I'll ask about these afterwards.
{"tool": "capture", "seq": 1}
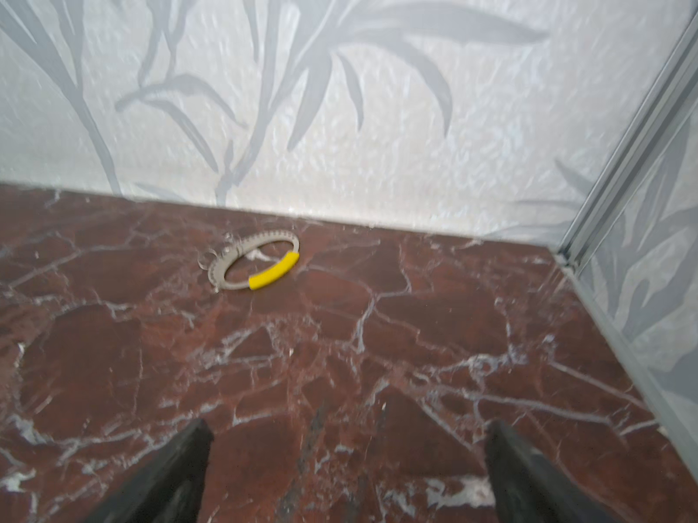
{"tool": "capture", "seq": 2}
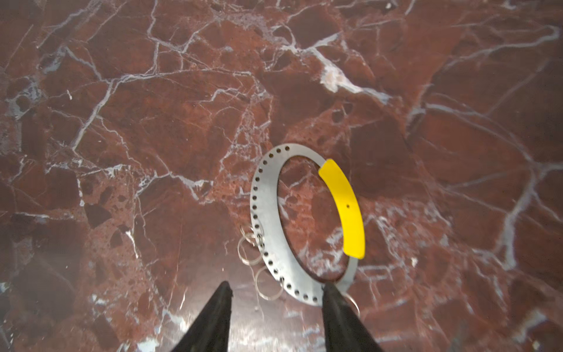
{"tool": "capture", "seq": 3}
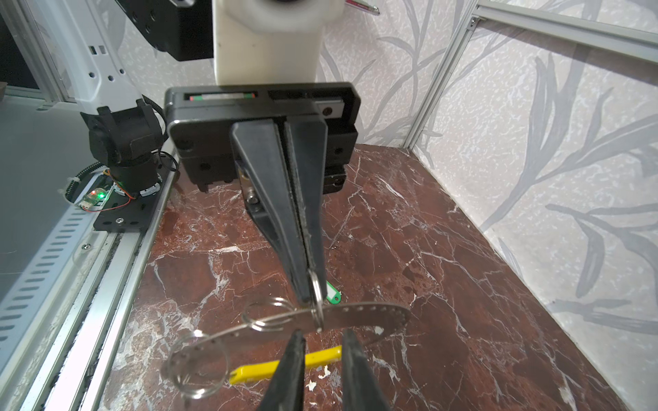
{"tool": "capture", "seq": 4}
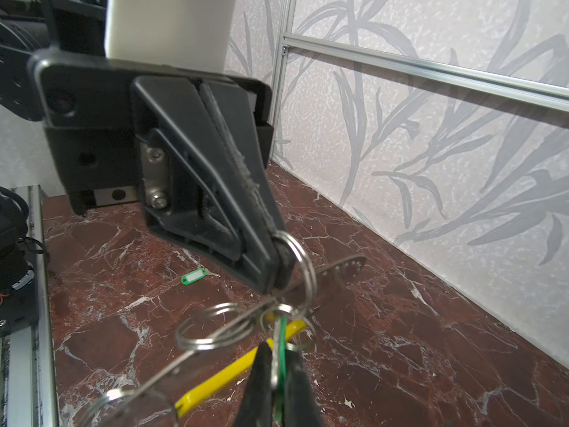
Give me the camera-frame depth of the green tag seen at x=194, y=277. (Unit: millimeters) 461
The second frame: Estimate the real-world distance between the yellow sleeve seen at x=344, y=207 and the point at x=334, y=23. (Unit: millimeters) 162
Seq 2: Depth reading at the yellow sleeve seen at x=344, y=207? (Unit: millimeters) 173
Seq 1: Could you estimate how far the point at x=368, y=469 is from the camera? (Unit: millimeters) 227
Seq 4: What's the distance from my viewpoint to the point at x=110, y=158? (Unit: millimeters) 100
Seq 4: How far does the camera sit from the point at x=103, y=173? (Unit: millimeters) 102
